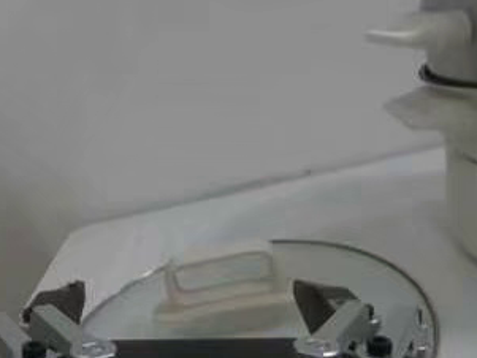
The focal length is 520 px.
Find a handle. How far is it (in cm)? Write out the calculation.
Position in the image: (431, 111)
Opposite edges: (429, 128), (439, 91)
Size in the image = sqrt((439 - 429)**2 + (128 - 91)**2) = 38 px
Real size ~ 2.9 cm
Distance from the camera = focal length * real size / size in the image = 520 * 2.9 / 38 = 39.7 cm
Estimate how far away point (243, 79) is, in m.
0.690
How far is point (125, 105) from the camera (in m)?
0.716
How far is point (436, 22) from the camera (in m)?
0.344
